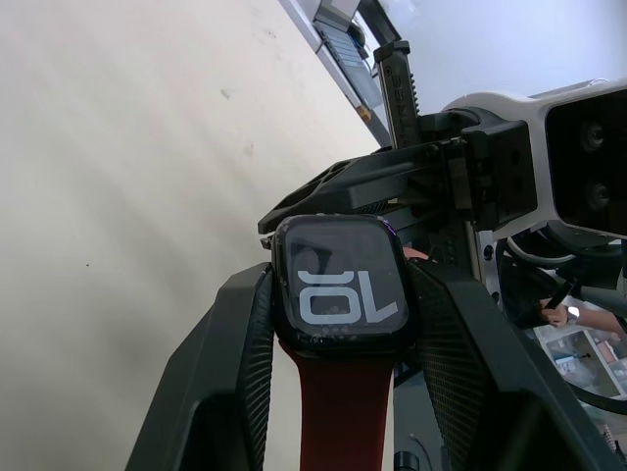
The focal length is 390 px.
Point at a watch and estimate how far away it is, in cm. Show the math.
Location: (345, 321)
Opposite edges: (281, 343), (414, 341)
Apparent size = sqrt((414 - 281)^2 + (343 - 341)^2) = 133 px
Real size ≈ 2.9 cm
Distance from the camera = focal length * real size / apparent size = 390 * 2.9 / 133 = 8.5 cm
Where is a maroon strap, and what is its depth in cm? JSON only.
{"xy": [343, 392], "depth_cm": 8.7}
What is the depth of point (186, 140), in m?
0.21
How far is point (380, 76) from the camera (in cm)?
15.3
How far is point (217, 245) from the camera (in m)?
0.19
